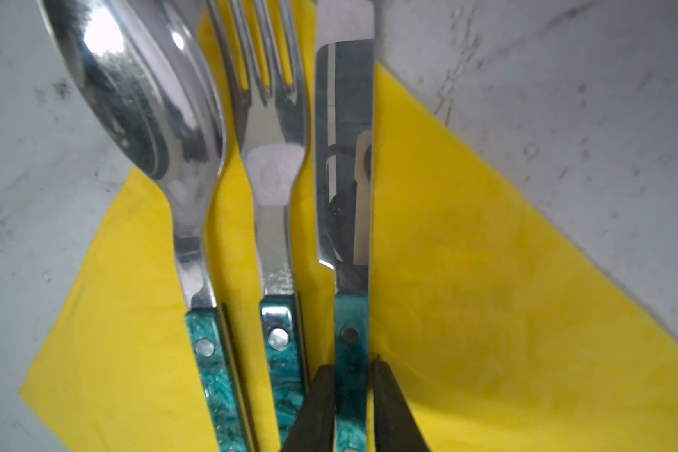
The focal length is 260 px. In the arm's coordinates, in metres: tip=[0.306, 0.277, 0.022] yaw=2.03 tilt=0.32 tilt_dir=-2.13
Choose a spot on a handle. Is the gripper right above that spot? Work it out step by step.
Handle: at (208, 327)
Going straight down, the gripper lands at: (347, 377)
Offset right in the picture ≈ -0.047 m
Offset up in the picture ≈ 0.019 m
Picture right, in the arm's axes = (cos(yaw), sin(yaw)) = (cos(2.03), sin(2.03)) = (-0.443, 0.896)
Picture up, in the arm's axes = (-sin(yaw), cos(yaw)) = (-0.896, -0.443)
Move = offset right × picture right + offset up × picture up = -0.047 × (-0.443, 0.896) + 0.019 × (-0.896, -0.443) = (0.004, -0.051) m
Goal = tip + move = (0.306, 0.277) + (0.004, -0.051) = (0.310, 0.226) m
Length of the move = √(0.004² + (-0.051)²) = 0.051 m
Lined up (within 0.02 m)? 0.051 ≥ 0.02, so no
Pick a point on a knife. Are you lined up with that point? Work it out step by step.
Knife: at (344, 79)
Going straight down, the gripper lands at: (347, 377)
Offset right in the picture ≈ 0.000 m
Offset up in the picture ≈ 0.092 m
Picture right, in the arm's axes = (cos(yaw), sin(yaw)) = (cos(2.03), sin(2.03)) = (-0.443, 0.896)
Picture up, in the arm's axes = (-sin(yaw), cos(yaw)) = (-0.896, -0.443)
Move = offset right × picture right + offset up × picture up = 0.000 × (-0.443, 0.896) + 0.092 × (-0.896, -0.443) = (-0.082, -0.041) m
Goal = tip + move = (0.306, 0.277) + (-0.082, -0.041) = (0.224, 0.236) m
Length of the move = √((-0.082)² + (-0.041)²) = 0.092 m
Lined up (within 0.02 m)? 0.092 ≥ 0.02, so no
